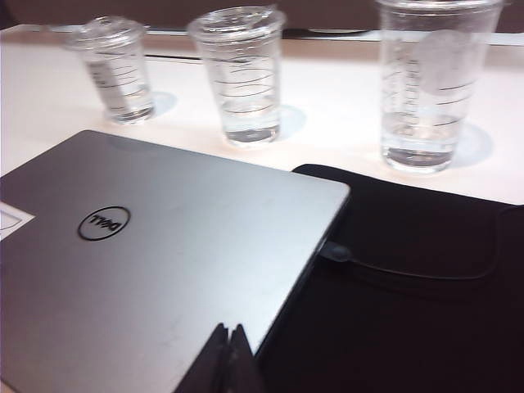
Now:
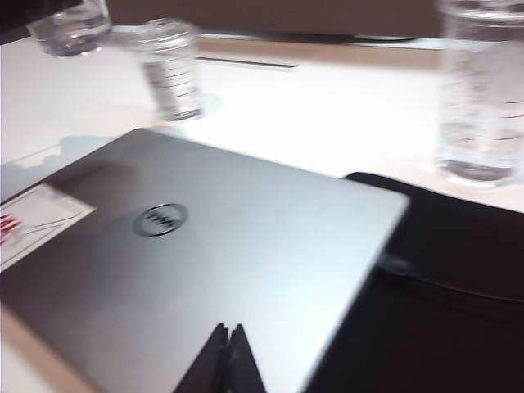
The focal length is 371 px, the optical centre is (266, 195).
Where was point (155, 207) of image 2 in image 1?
[97, 211]
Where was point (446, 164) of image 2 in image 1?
[387, 152]
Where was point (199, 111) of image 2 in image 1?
[151, 110]
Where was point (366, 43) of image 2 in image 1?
[320, 37]
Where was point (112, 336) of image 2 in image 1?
[49, 346]
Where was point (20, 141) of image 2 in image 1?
out of view
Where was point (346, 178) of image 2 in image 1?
[293, 170]
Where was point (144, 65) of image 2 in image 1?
[89, 65]
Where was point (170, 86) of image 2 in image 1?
[118, 85]
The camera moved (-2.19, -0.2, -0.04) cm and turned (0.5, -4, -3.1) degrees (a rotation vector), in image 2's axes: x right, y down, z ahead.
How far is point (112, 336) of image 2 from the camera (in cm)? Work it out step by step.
In image 1: (49, 346)
Lens distortion: small
With the camera's turn undone = (49, 346) rotated by (-0.5, 4, 3.1) degrees = (74, 333)
Parallax in x = 74 - 112 = -38 px
Pixels from centre = 74 - 266 = -192 px
Depth = (focal length * move right - pixels from centre * move ahead) / parallax = (371 * (-2.19) - (-192) * (-0.04)) / (-38) = (-812.49 - 7.68) / (-38) = -820.17 / (-38) = 21.6 cm
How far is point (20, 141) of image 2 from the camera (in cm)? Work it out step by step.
In image 1: out of view, so can't triangulate
Depth by eye: about 49.8 cm
